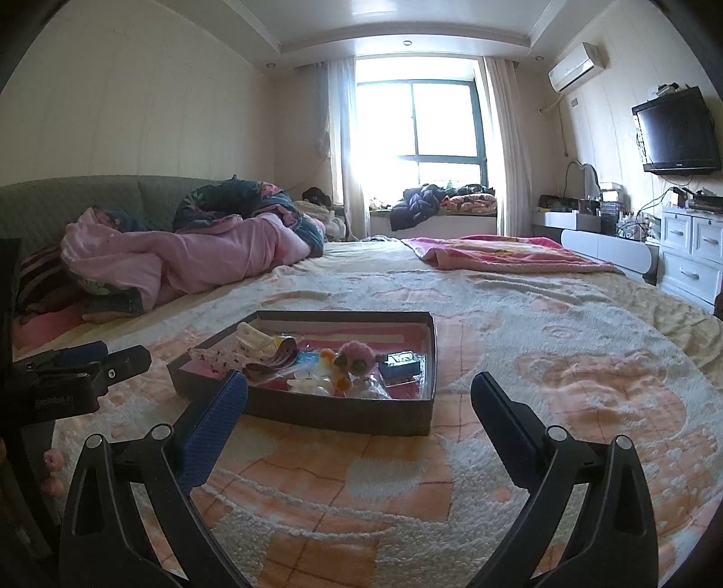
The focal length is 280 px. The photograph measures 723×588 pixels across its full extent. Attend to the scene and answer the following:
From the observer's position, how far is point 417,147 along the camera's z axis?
10.312 feet

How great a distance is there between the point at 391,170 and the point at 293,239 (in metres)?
2.612

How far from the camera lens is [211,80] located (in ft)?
5.329

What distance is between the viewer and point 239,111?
2.120 m

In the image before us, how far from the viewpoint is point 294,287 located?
77.0cm

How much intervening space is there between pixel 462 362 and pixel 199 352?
0.342 metres

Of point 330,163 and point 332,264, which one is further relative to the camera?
point 330,163

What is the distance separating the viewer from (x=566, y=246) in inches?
72.56

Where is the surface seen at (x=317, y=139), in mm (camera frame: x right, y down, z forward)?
(-452, -1756, 2713)

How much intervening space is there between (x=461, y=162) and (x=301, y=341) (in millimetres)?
3516

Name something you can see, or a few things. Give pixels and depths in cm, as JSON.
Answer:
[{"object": "pink fluffy ball", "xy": [356, 355], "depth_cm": 27.9}]

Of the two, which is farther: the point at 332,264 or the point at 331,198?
the point at 331,198

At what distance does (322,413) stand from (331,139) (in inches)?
115.77

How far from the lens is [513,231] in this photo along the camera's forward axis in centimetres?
250.2

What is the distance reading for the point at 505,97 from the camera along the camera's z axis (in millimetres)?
2105

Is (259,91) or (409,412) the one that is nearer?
(409,412)

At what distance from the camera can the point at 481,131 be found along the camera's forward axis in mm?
2923

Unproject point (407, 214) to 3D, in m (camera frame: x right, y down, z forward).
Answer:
(0.517, -0.870, 2.801)
